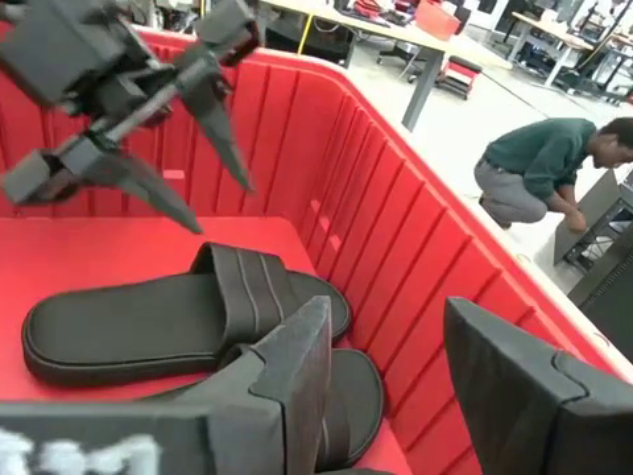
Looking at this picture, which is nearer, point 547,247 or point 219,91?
point 219,91

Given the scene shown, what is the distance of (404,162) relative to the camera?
34.1 centimetres

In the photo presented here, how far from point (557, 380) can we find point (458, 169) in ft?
9.811

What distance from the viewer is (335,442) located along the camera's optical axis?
0.318 metres

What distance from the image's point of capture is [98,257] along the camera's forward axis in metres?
0.422

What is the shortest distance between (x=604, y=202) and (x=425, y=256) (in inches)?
91.86

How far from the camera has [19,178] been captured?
0.869 feet

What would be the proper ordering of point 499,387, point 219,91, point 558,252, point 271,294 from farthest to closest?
point 558,252, point 271,294, point 219,91, point 499,387

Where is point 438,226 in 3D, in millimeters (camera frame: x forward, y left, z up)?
(305, -89, 8)

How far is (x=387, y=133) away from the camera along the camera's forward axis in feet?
1.206

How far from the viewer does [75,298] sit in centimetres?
34.6

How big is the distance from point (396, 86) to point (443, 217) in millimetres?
3723

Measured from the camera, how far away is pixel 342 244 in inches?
17.03

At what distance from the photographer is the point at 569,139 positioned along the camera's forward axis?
1.873 meters

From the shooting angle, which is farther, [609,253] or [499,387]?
[609,253]

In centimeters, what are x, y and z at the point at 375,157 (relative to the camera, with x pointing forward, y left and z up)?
(37.7, -5.3, 7.1)

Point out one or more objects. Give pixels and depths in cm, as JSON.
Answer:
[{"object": "person", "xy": [553, 166], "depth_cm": 192.0}]

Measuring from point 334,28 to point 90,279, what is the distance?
2.539 m
